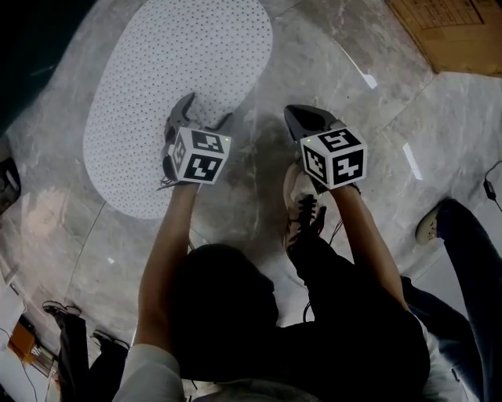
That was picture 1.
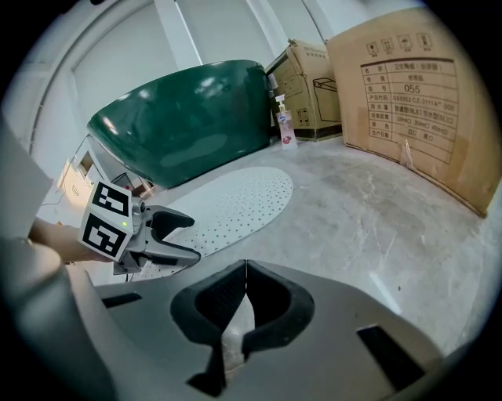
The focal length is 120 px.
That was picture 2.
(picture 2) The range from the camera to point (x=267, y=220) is 21 cm.
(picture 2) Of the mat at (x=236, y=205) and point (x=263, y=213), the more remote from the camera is the mat at (x=236, y=205).
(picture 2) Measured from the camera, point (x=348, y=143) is 37 cm away.
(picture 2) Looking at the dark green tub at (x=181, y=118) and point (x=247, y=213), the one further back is the dark green tub at (x=181, y=118).
